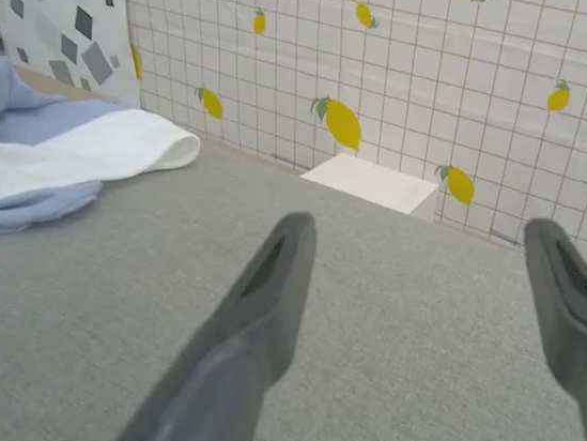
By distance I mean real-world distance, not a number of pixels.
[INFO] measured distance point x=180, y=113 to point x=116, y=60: 213 mm.
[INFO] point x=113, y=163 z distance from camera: 440 mm.
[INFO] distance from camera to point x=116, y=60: 1315 mm.
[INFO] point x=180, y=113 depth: 1261 mm.
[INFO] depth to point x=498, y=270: 359 mm.
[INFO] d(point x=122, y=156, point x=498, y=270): 302 mm.
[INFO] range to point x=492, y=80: 788 mm.
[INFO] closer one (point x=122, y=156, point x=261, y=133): Point x=122, y=156.
